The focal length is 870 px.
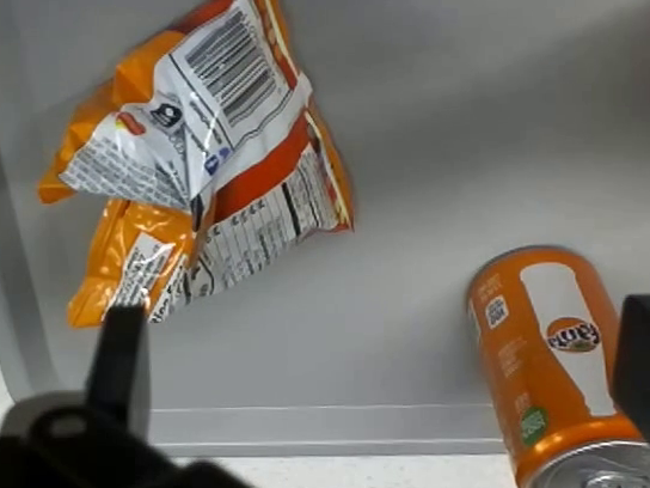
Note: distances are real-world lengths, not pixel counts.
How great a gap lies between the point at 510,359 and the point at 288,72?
0.460 ft

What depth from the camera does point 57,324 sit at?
0.397 meters

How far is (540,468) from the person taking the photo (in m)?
0.315

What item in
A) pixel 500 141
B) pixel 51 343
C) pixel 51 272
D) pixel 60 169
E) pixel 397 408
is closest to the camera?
pixel 60 169

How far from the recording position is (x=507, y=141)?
351 millimetres

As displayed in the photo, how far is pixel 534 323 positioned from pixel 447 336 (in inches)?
2.80

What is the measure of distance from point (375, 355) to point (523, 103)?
0.142 metres

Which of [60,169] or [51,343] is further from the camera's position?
[51,343]

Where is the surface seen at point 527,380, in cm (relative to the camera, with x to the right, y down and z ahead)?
(7.4, 5.1, 33.5)

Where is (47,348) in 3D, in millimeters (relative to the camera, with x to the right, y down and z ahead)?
(-133, 50, 404)

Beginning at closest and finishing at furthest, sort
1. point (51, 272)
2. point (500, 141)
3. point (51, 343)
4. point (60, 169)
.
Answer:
point (60, 169) < point (500, 141) < point (51, 272) < point (51, 343)

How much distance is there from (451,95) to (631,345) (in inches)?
7.49

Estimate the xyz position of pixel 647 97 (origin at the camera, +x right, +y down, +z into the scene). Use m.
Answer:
(0.119, -0.055, 0.343)

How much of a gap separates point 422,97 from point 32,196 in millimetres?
162

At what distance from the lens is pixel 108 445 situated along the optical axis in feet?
0.341

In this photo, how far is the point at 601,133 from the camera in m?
0.351

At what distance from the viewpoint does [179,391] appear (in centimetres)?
42.9

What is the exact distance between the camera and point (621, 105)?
34.4 centimetres

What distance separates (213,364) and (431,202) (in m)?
0.134

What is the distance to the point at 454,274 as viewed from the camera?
391mm

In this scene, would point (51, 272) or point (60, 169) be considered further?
point (51, 272)

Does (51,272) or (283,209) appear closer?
(283,209)

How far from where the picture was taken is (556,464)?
0.312m
